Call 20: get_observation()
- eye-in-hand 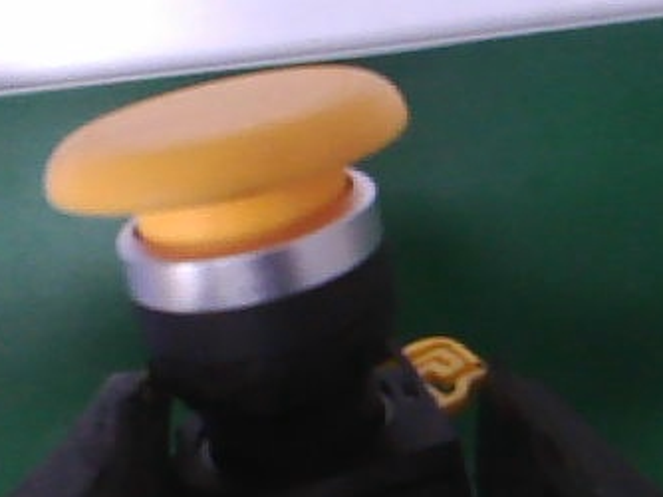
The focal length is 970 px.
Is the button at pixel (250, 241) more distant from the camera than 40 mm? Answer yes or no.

yes

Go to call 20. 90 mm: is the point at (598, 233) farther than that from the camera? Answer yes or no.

yes

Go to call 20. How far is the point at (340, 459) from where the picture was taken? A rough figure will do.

approximately 114 mm

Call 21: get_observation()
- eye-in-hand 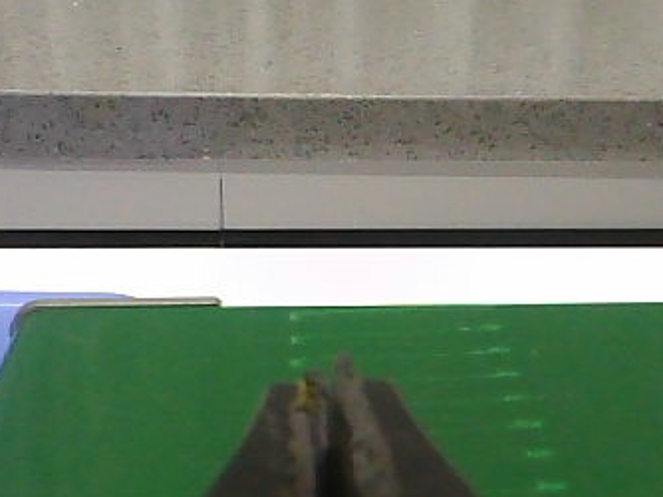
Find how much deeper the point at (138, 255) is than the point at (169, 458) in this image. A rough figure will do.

approximately 264 mm

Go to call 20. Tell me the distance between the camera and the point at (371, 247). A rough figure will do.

approximately 111 mm

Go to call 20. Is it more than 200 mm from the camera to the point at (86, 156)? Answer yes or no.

no

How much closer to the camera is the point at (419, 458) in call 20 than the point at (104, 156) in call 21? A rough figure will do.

433 mm

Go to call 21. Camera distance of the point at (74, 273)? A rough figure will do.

approximately 544 mm

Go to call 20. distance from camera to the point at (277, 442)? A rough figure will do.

approximately 112 mm

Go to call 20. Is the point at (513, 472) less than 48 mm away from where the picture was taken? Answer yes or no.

no

